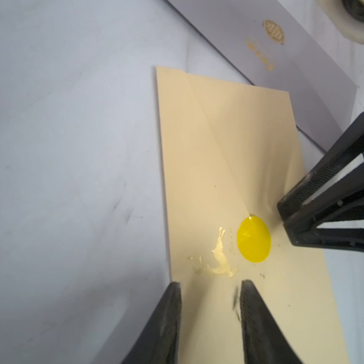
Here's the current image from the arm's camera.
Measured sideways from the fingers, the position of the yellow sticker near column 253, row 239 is 2.5 centimeters to the right.
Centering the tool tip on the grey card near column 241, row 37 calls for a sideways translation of 2.3 centimeters to the right.
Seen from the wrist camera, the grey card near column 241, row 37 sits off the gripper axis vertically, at 10.2 centimeters up.
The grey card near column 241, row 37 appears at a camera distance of 17.4 centimeters.
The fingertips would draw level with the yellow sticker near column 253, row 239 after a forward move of 3.8 centimeters.
